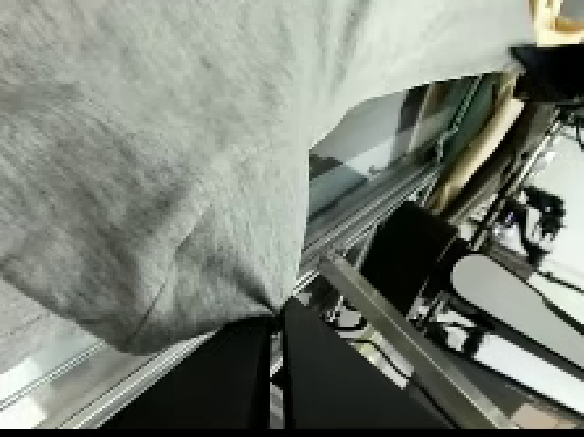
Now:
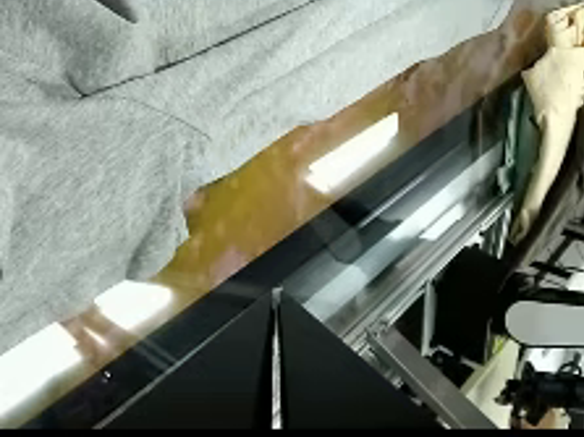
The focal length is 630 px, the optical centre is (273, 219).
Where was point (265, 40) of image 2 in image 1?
out of view
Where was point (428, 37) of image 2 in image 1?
out of view
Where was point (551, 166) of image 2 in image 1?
[489, 145]
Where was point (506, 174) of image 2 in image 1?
[444, 142]
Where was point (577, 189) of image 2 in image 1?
[501, 177]
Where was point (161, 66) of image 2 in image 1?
out of view
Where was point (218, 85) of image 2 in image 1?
out of view
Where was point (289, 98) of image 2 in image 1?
out of view
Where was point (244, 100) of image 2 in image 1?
out of view
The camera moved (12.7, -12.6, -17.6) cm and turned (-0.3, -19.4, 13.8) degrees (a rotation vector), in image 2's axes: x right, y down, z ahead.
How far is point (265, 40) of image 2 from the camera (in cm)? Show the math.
Match in image 1: out of view, so can't triangulate
Depth by eye ≈ 40.5 cm
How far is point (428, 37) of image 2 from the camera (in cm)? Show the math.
Match in image 1: out of view, so can't triangulate
Depth by eye ≈ 57.0 cm
